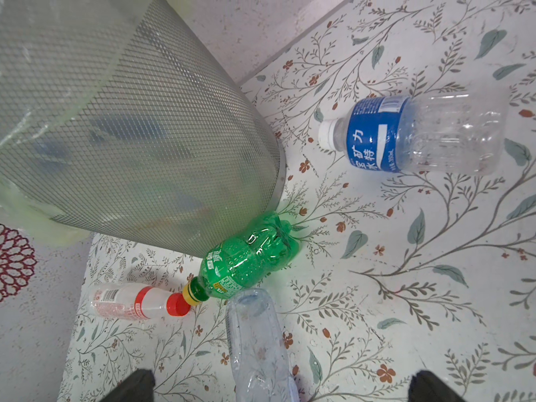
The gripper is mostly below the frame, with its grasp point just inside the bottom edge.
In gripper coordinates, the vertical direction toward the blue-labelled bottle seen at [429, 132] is up.
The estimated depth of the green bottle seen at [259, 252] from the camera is 11.5 inches.
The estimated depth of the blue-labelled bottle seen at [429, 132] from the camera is 8.8 inches.
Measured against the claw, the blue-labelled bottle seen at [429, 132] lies right.
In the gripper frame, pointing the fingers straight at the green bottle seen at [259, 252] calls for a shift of 1.1 inches left and 2.3 inches down.
